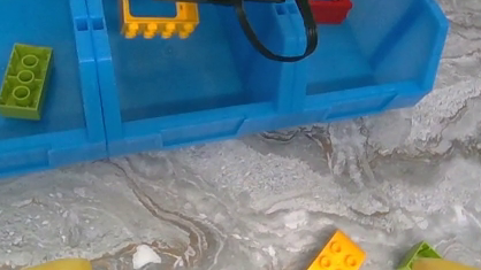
If the lime green lego at (24, 81) were pushed sideways toward the image's nearest edge, would it go right or left? left
If a cover slid in from the right edge of the image, would the orange lego at (330, 267) be hidden before or after the lime green lego at (24, 81)? before
When handing tools across in bottom-to-top image order, which of the orange lego at (330, 267) or the lime green lego at (24, 81) passes over first? the orange lego
